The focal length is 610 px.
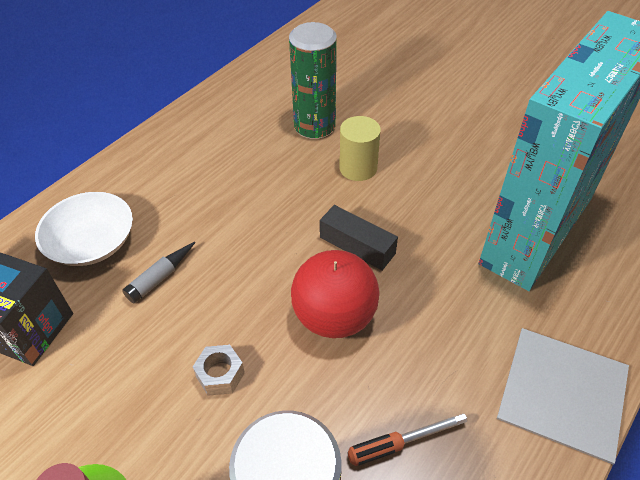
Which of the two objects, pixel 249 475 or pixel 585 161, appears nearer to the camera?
pixel 249 475

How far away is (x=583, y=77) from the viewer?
489 millimetres

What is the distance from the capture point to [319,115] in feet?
2.402

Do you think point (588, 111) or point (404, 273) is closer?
point (588, 111)

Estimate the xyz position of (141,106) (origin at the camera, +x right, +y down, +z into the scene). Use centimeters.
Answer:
(-64.0, -47.9, 218.6)

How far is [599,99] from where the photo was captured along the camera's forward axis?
470mm

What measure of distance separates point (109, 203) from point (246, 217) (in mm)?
151

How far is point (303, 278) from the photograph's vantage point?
546 millimetres

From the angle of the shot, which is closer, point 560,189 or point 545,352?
point 560,189

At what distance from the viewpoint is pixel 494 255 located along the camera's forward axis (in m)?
0.612

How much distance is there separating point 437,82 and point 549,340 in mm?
410

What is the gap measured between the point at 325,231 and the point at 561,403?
0.919ft

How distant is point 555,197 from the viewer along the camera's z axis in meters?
0.517

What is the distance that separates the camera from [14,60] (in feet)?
7.796

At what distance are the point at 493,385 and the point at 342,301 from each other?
159mm

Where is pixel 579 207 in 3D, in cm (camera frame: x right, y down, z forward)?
(26.3, -3.3, 61.8)

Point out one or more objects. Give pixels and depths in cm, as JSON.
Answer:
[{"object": "block", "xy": [358, 237], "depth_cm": 62.5}, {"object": "nut", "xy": [213, 359], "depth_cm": 55.8}]

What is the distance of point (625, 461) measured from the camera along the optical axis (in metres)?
1.363
